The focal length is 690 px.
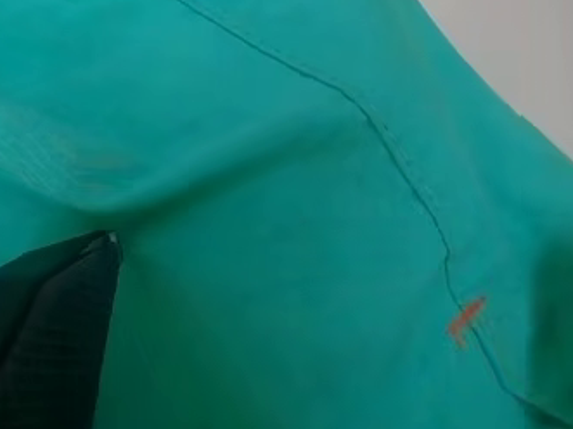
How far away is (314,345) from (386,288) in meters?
0.014

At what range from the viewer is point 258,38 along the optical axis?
4.39 inches

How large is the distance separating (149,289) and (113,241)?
0.54 inches

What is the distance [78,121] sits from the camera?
10.7 centimetres

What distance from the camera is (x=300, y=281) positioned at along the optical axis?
0.343 feet

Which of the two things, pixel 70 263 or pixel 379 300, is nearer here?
pixel 70 263

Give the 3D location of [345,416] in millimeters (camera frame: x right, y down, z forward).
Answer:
(9, 30, 103)

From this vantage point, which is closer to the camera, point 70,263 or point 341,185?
point 70,263

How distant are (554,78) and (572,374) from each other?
6.2 centimetres

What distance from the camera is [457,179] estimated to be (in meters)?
0.106

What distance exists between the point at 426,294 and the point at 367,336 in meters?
0.011

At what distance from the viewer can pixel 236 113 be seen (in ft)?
0.355

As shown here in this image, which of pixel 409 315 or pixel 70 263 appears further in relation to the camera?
pixel 409 315

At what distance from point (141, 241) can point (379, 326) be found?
0.038 metres

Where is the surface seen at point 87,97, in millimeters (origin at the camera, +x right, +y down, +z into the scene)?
(-32, -19, 110)

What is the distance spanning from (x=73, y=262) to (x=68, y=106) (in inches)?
1.42

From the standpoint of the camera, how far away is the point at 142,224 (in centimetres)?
10.2

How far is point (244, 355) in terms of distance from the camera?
0.334ft

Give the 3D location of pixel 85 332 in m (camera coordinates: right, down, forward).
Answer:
(-0.025, 0.015, 0.085)

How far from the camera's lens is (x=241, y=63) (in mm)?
111

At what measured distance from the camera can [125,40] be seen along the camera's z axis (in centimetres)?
11.4
